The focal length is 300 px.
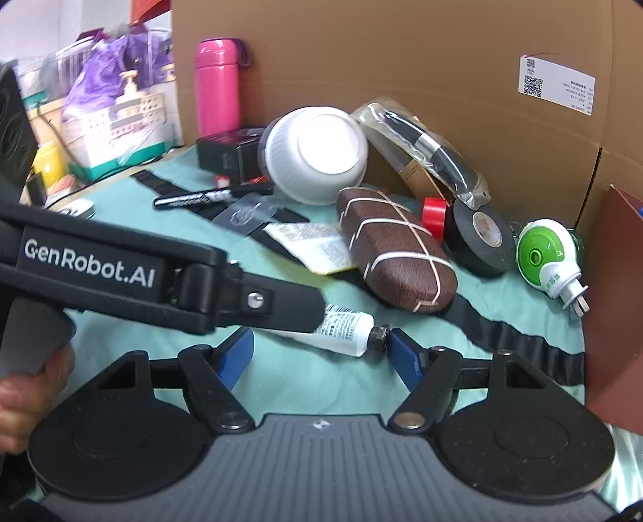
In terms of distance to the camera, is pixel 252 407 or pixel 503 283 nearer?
pixel 252 407

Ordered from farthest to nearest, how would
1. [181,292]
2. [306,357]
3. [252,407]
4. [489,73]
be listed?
[489,73] → [306,357] → [252,407] → [181,292]

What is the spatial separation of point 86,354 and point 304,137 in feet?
0.840

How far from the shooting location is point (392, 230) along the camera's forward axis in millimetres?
196

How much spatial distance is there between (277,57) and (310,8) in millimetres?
84

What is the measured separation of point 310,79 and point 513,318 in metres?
0.337

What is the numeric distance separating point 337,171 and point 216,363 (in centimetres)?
22.5

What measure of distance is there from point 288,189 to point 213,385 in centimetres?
25.5

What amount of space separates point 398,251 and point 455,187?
115 mm

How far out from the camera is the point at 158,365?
80 mm

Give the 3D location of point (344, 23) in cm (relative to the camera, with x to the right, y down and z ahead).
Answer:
(2.4, -26.9, 25.5)

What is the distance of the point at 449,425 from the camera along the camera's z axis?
0.172 feet

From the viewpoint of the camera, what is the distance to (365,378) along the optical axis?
5.91 inches

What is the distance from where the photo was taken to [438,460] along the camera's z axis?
0.144 feet

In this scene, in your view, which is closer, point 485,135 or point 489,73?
point 489,73

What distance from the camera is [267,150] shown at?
11.84 inches

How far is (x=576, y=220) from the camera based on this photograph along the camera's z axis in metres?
0.228

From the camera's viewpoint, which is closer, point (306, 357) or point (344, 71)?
point (306, 357)

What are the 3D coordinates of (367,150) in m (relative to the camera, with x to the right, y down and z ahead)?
(0.045, -0.116, 0.289)

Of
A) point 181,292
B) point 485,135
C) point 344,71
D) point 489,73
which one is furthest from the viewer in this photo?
point 344,71

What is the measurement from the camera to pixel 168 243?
6.8 centimetres

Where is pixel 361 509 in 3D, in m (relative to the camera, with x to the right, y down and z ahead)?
(0.006, 0.038, 0.035)

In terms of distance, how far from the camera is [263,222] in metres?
0.267
